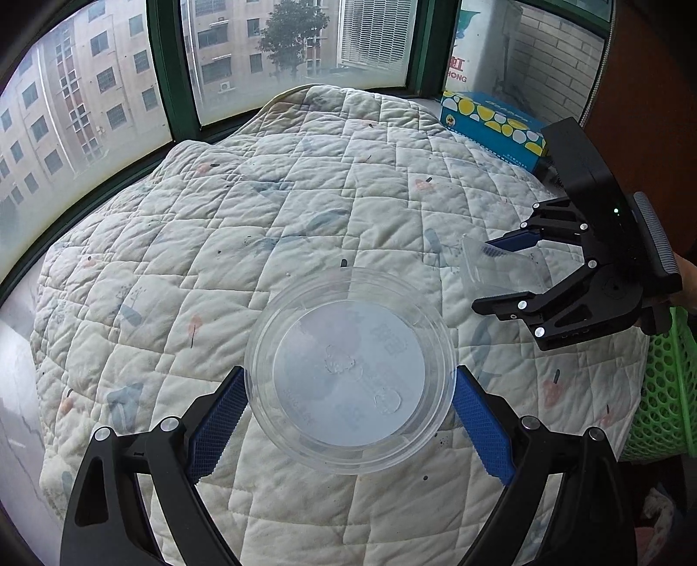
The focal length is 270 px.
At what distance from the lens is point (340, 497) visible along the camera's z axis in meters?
0.133

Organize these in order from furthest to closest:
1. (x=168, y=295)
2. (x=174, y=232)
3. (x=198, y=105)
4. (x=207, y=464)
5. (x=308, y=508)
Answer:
(x=198, y=105)
(x=174, y=232)
(x=168, y=295)
(x=308, y=508)
(x=207, y=464)

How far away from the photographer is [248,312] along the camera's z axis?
201mm

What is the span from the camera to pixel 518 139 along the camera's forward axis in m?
0.324

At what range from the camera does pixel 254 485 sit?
13.3 centimetres

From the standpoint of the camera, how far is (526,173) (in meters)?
0.345

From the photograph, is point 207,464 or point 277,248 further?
point 277,248

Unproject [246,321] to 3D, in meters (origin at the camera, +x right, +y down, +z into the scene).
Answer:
(-0.078, 0.020, 0.196)

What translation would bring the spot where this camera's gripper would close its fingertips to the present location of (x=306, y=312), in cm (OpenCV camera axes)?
(-2.0, -2.7, 0.0)

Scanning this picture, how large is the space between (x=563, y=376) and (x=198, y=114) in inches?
25.59

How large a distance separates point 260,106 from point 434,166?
0.374 meters

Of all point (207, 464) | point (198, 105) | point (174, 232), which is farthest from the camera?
point (198, 105)

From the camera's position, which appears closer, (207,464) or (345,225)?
(207,464)

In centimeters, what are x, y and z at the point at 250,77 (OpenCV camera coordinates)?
(-18.8, -42.1, 36.1)

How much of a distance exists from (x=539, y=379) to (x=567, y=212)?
5.59 inches

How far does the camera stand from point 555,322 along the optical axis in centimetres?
13.0

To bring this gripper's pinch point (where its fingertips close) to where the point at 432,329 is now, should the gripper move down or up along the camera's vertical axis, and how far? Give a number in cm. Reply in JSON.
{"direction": "up", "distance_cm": 1.9}

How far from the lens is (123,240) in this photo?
0.790 feet

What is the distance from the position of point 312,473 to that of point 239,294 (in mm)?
148

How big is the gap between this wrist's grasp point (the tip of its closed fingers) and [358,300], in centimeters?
3.3

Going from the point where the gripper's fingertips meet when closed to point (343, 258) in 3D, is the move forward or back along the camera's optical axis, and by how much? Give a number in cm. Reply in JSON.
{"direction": "forward", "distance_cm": 10.3}

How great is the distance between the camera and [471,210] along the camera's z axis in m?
0.283

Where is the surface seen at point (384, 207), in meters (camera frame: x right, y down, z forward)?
(0.039, -0.095, 0.274)

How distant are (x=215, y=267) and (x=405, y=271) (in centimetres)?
17.1

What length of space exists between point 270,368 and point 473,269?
0.199 meters

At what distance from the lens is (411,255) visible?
0.782 ft

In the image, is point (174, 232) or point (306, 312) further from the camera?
point (174, 232)
